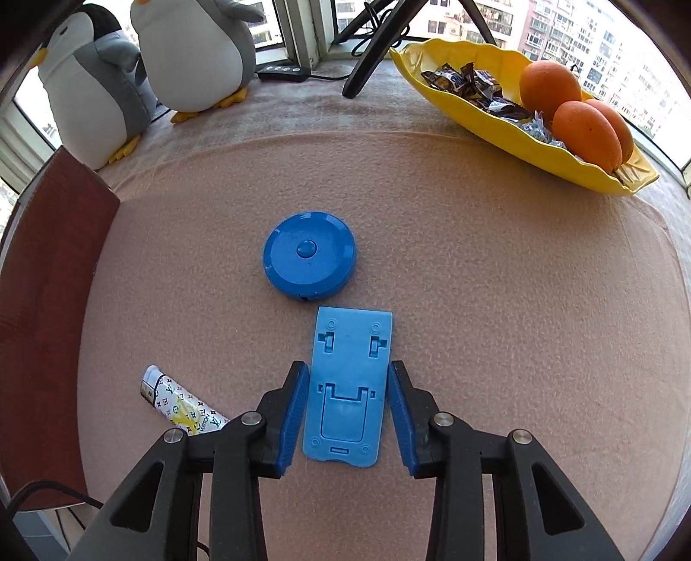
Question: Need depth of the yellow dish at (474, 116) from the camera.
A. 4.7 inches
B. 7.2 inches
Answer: A

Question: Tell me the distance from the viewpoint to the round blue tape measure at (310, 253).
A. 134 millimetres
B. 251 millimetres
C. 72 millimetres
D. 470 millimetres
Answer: A

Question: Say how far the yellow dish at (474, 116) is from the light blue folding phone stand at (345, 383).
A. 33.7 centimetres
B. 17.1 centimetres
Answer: B

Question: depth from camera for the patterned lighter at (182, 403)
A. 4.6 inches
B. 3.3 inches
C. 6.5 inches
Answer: A

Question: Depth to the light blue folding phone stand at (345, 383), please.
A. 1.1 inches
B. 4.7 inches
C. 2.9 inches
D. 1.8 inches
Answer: B

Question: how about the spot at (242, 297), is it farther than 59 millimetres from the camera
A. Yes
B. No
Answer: A

